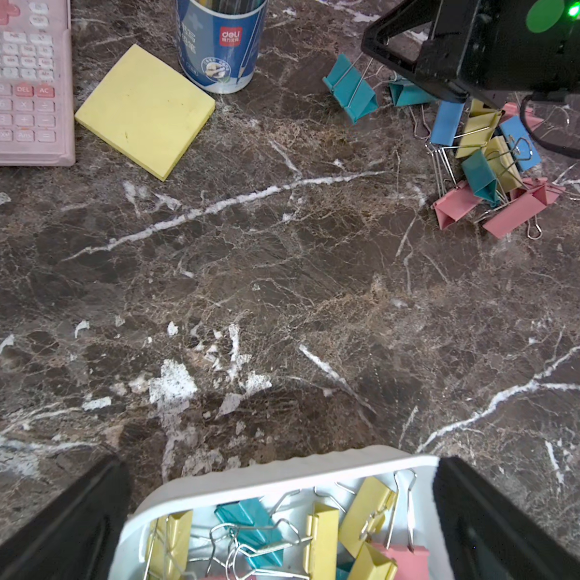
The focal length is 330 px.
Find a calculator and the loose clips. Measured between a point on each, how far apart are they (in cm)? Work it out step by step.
Calculator: pixel (1, 80), depth ≈ 22.6 cm
Loose clips: pixel (485, 166), depth ≈ 30.1 cm
Gap in the image plane ≈ 38.6 cm
Depth gap = 30.1 - 22.6 = 7.5 cm
Straight-line distance = √(gap in the image plane² + depth gap²) = √(38.6² + 7.5²) = 39.3 cm
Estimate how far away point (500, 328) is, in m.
0.316
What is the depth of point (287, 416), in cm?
25.7
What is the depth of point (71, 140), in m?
0.234
